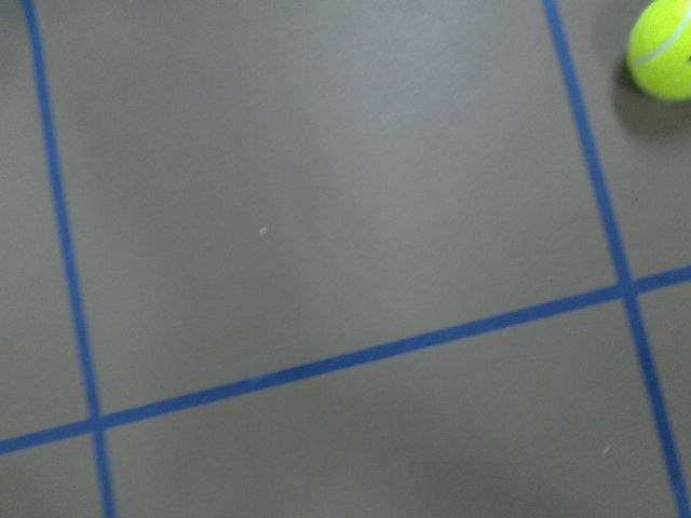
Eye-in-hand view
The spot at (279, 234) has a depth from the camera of 15 inches.
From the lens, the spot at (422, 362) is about 14 inches away.
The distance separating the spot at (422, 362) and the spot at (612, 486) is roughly 6 inches.
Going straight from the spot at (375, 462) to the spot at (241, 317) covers 6 inches.
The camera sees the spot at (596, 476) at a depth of 13 inches.
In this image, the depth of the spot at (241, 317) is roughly 14 inches.
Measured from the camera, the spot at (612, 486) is 13 inches away.
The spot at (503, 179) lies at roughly 14 inches from the camera.
